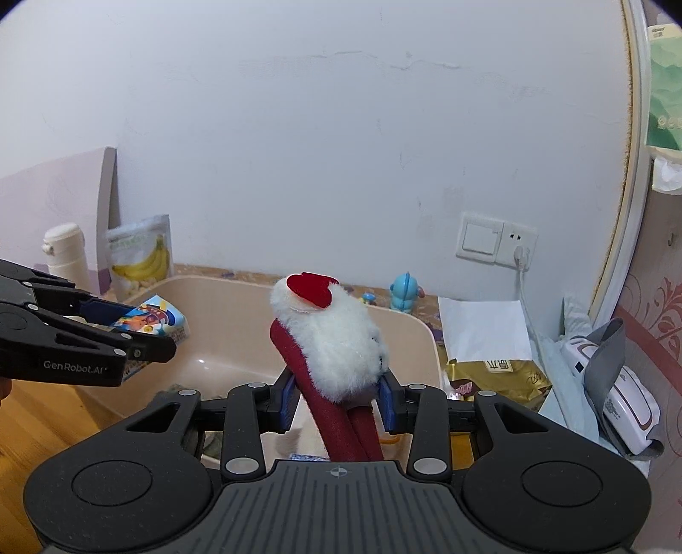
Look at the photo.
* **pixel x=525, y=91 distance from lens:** 42.9 centimeters
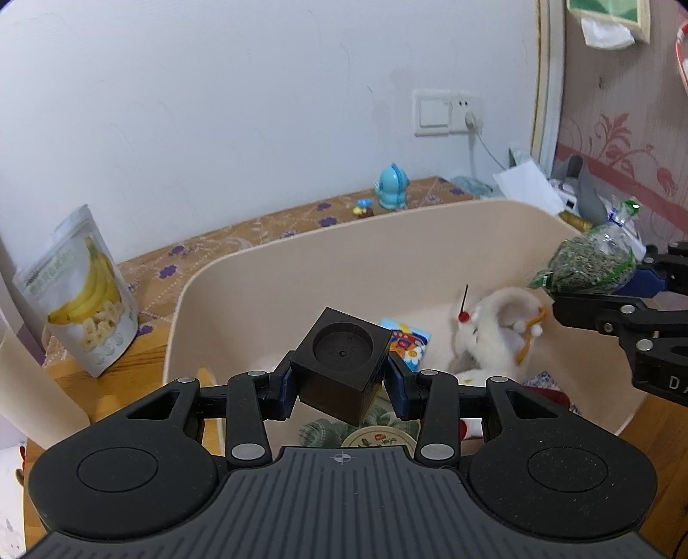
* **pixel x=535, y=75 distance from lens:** 55.9 centimeters
